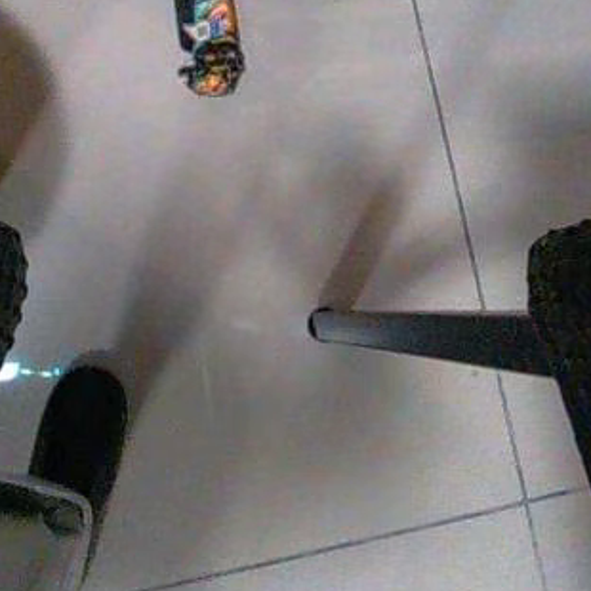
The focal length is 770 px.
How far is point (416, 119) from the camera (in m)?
0.711
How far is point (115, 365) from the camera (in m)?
0.649
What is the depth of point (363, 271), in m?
0.682
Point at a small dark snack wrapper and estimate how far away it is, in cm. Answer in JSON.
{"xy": [208, 21], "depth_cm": 67.7}
